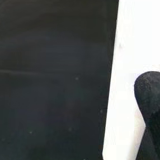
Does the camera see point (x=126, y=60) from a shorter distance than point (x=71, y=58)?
yes

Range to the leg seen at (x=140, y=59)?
approximately 0.128 metres

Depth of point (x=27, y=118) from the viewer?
approximately 0.236 metres

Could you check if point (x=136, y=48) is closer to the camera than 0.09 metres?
no

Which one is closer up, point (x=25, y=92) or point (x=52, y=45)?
point (x=25, y=92)

